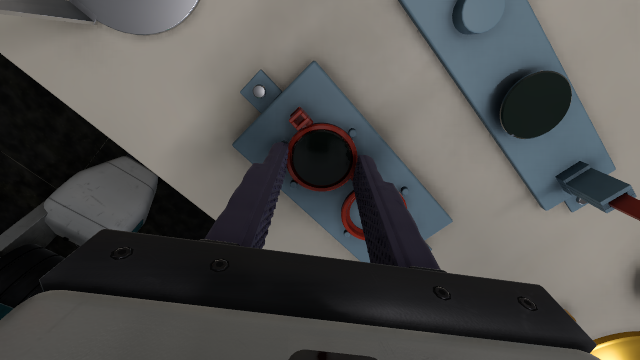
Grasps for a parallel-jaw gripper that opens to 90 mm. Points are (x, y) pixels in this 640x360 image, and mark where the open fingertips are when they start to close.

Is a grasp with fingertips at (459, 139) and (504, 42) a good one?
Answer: No

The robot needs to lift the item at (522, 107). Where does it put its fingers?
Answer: [[501, 147], [547, 52]]

